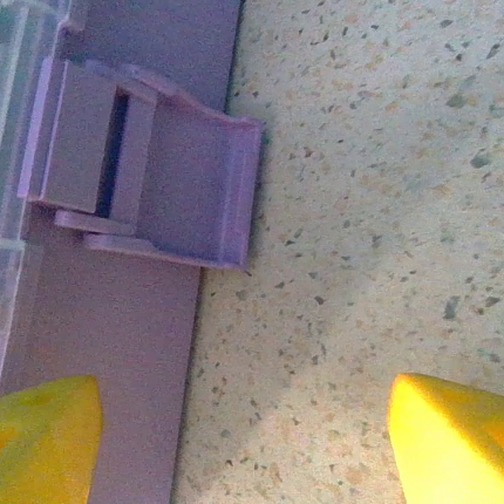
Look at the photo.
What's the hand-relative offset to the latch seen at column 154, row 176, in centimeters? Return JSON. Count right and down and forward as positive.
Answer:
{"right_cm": -2.6, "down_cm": -2.7, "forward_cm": 5.7}
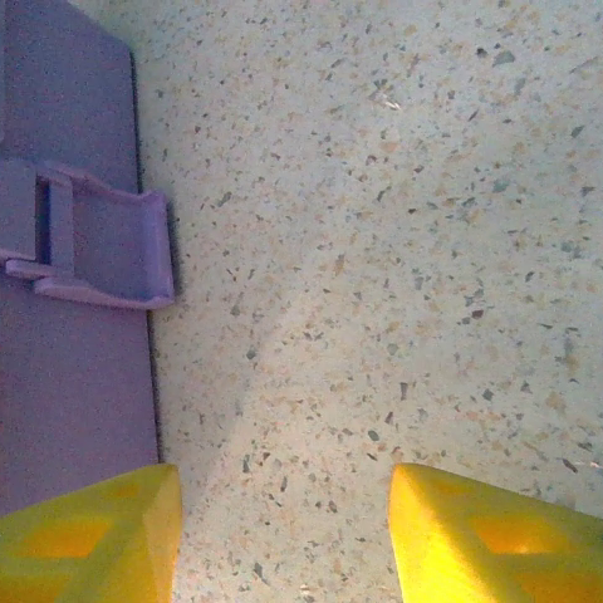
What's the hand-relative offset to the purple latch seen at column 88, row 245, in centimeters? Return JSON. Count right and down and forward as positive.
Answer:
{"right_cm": -6.9, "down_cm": -1.4, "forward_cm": 9.8}
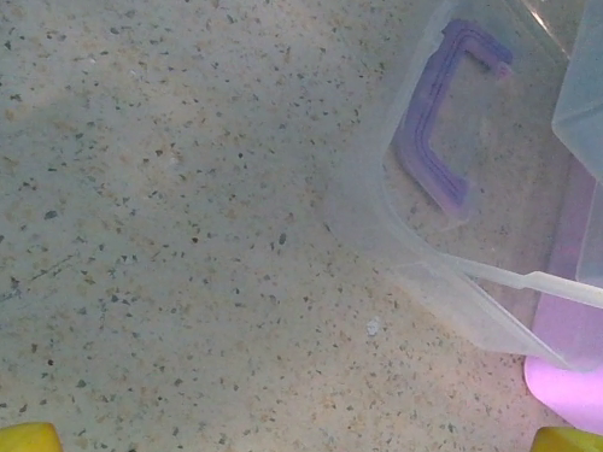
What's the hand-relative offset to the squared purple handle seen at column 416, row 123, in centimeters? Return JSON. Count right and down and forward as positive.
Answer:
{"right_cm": 6.8, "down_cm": -3.1, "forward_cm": 20.7}
